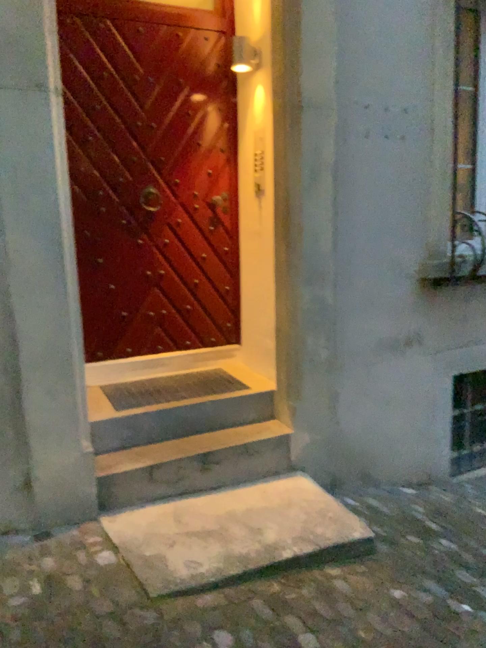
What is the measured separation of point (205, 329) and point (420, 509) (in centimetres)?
171

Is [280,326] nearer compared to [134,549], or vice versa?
[134,549]

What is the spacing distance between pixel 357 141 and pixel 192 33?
1282 mm

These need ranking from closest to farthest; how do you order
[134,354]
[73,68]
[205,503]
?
[205,503] → [73,68] → [134,354]

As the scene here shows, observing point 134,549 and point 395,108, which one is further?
point 395,108

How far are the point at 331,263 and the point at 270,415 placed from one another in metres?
0.92

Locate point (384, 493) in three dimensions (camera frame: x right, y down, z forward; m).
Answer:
(0.86, 1.06, 3.26)

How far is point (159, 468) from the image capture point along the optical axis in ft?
8.89

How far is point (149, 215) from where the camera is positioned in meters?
3.38

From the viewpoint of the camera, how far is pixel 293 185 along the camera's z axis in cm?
283

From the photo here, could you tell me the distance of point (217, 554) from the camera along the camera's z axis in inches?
88.7

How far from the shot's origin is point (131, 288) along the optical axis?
3.40 meters

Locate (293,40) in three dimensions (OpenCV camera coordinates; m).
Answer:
(0.26, -1.37, 2.68)

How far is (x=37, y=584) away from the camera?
202 cm

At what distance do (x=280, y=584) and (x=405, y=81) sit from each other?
265 cm

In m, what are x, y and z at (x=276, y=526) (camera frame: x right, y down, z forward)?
(0.15, 0.95, 2.46)

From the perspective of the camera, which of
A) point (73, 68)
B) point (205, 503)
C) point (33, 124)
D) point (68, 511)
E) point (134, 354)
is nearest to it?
point (33, 124)

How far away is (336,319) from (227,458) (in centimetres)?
97

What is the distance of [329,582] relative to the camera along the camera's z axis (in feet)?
7.21

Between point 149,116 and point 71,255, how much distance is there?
1.35m

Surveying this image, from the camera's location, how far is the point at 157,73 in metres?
3.28

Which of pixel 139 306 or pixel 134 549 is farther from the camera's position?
pixel 139 306

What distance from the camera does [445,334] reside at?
3.44 metres
